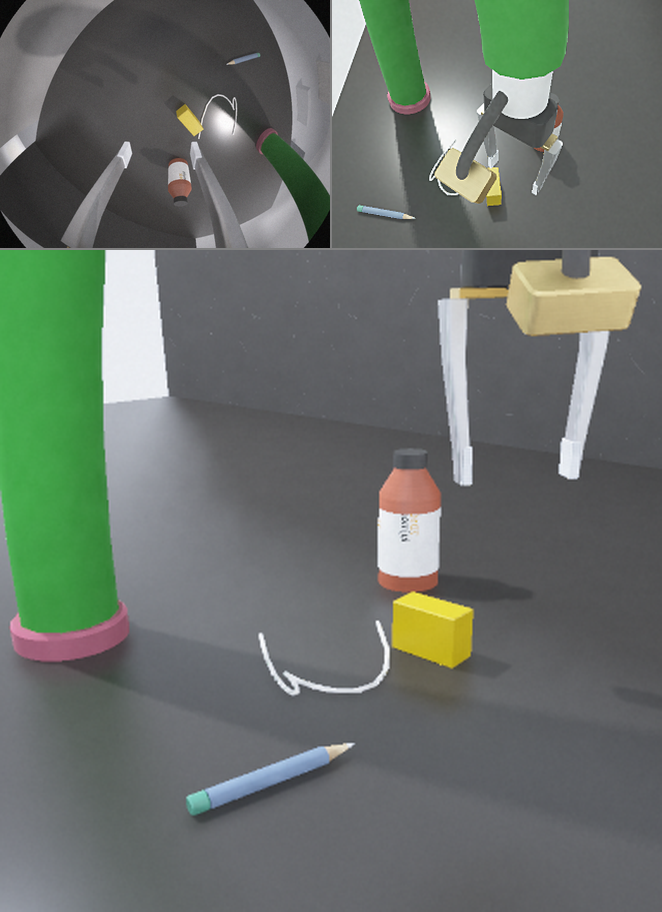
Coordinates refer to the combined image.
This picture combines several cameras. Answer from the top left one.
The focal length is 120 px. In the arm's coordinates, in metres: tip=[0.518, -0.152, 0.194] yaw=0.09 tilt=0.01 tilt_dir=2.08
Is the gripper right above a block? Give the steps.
Block: at (189, 120)
Going straight down, the gripper lands at: (164, 109)
Gap right in the picture: about 0.048 m
Gap up in the picture: about -0.006 m
Picture right, in the arm's axes = (cos(yaw), sin(yaw)) = (cos(0.09), sin(0.09)) = (0.996, 0.090)
Picture up, in the arm's axes = (-sin(yaw), cos(yaw)) = (-0.090, 0.996)
Move = gap right * picture right + gap up * picture up = 0.048 * (0.996, 0.090) + (-0.006) * (-0.090, 0.996) = (0.048, -0.002) m
Goal = tip + move = (0.518, -0.152) + (0.048, -0.002) = (0.566, -0.154) m
Distance to move = sqrt(0.048^2 + (-0.002)^2) = 0.048 m
Lined up (within 0.02 m)? 0.048 >= 0.02, so no
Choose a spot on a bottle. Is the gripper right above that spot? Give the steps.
Bottle: at (179, 181)
Going straight down, the gripper lands at: (164, 109)
Gap right in the picture: about 0.031 m
Gap up in the picture: about -0.136 m
Picture right, in the arm's axes = (cos(yaw), sin(yaw)) = (cos(0.09), sin(0.09)) = (0.996, 0.090)
Picture up, in the arm's axes = (-sin(yaw), cos(yaw)) = (-0.090, 0.996)
Move = gap right * picture right + gap up * picture up = 0.031 * (0.996, 0.090) + (-0.136) * (-0.090, 0.996) = (0.043, -0.133) m
Goal = tip + move = (0.518, -0.152) + (0.043, -0.133) = (0.561, -0.285) m
Distance to move = sqrt(0.043^2 + (-0.133)^2) = 0.140 m
Lined up (within 0.02 m)? 0.140 >= 0.02, so no
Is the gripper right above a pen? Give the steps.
Pen: at (244, 58)
Going straight down, the gripper lands at: (164, 109)
Gap right in the picture: about 0.174 m
Gap up in the picture: about 0.125 m
Picture right, in the arm's axes = (cos(yaw), sin(yaw)) = (cos(0.09), sin(0.09)) = (0.996, 0.090)
Picture up, in the arm's axes = (-sin(yaw), cos(yaw)) = (-0.090, 0.996)
Move = gap right * picture right + gap up * picture up = 0.174 * (0.996, 0.090) + 0.125 * (-0.090, 0.996) = (0.162, 0.140) m
Goal = tip + move = (0.518, -0.152) + (0.162, 0.140) = (0.680, -0.012) m
Distance to move = sqrt(0.162^2 + 0.140^2) = 0.214 m
Lined up (within 0.02 m)? 0.214 >= 0.02, so no
